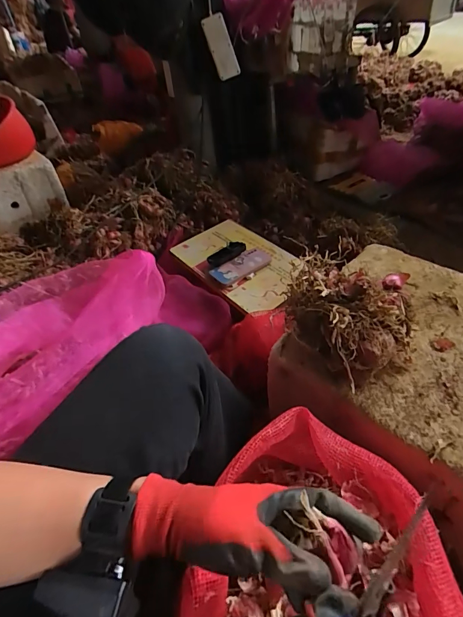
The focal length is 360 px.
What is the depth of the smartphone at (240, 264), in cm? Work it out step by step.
Opposite edges: (216, 280), (267, 253)
Actual size across the line of sight ≈ 15.3 cm
Size in the image = √((267 - 216)² + (280 - 253)²) = 58 px
Distance from the camera = focal length · actual size / size in the image = 360 · 15.3 / 58 = 95.0 cm
